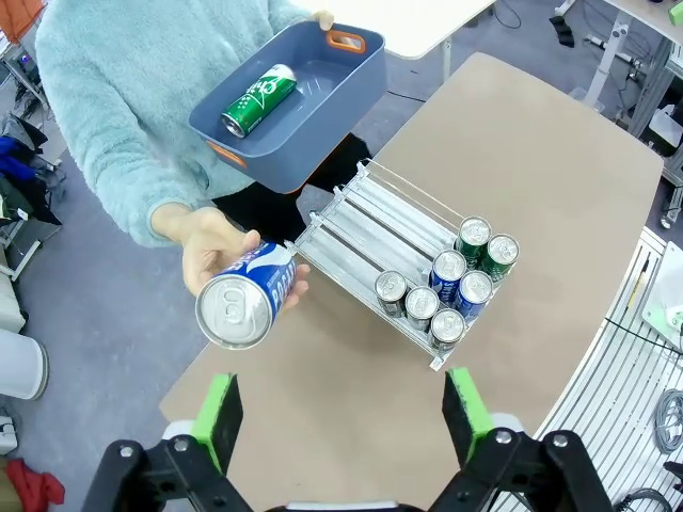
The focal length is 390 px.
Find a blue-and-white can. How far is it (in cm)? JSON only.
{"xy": [449, 267], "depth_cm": 56.8}
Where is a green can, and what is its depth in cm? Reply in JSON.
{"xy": [242, 116], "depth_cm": 55.5}
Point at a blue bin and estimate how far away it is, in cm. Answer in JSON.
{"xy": [316, 122], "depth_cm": 50.4}
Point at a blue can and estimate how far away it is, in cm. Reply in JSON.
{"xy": [475, 288], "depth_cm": 55.0}
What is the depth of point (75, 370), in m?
1.713
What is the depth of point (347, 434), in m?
0.634
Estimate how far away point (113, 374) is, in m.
1.680
